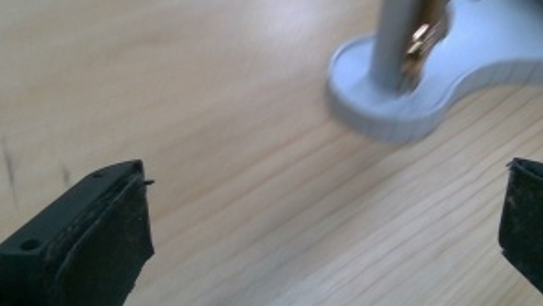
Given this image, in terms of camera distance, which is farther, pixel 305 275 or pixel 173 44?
pixel 173 44

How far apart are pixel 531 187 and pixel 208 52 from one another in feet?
0.575

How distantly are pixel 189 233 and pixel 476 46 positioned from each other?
0.545 ft

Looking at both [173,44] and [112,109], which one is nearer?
[112,109]

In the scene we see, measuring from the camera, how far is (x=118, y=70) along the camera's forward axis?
212mm

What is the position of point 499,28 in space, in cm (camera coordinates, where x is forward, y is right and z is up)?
(20.7, 12.1, 6.6)

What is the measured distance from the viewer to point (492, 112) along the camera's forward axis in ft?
0.625

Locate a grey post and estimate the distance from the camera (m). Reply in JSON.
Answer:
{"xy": [395, 8], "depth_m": 0.154}

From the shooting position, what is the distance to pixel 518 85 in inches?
7.89

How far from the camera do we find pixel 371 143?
18.1 cm

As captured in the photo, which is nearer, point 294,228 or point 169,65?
point 294,228

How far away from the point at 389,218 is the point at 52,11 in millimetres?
229

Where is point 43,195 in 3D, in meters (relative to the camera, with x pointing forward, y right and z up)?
(0.169, -0.096, -0.018)

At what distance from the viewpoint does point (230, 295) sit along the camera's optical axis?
0.467 ft

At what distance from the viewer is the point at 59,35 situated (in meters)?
0.230

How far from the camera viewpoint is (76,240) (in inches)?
2.65

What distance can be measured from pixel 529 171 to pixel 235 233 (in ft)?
0.343

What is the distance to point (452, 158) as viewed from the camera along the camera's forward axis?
0.573ft
